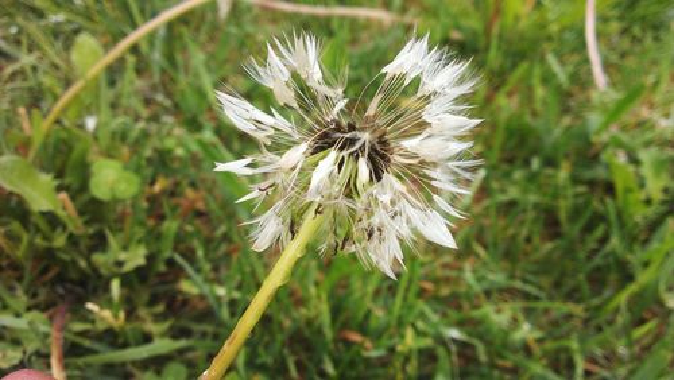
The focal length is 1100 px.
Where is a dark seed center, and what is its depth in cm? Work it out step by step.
Location: (351, 142)
Edge pixels: (318, 132), (390, 162)
Size in the image = sqrt((390 - 318)^2 + (162 - 132)^2) = 78 px
True size ≈ 1.2 cm
Depth = focal length * true size / size in the image = 1100 * 1.2 / 78 = 16.9 cm
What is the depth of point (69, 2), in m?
0.254
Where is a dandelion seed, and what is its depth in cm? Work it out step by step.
Location: (359, 150)
Edge pixels: (227, 115), (477, 163)
Size in the image = sqrt((477 - 227)^2 + (163 - 115)^2) = 255 px
True size ≈ 4.0 cm
Depth = focal length * true size / size in the image = 1100 * 4.0 / 255 = 17.3 cm
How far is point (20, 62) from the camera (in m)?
0.239
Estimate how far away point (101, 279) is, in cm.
21.6
